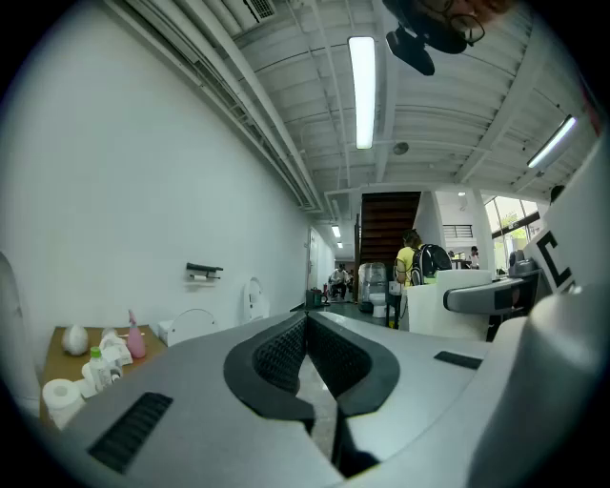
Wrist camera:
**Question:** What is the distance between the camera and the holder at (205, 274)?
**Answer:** Approximately 107.2 centimetres.

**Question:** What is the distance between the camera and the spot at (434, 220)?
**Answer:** Approximately 227.5 centimetres.

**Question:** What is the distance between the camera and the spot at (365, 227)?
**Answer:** Approximately 338.6 centimetres.

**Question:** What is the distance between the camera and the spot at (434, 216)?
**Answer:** Approximately 227.2 centimetres.

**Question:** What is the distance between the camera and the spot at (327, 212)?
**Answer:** Approximately 391.5 centimetres.

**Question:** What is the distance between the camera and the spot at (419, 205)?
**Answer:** Approximately 282.5 centimetres.

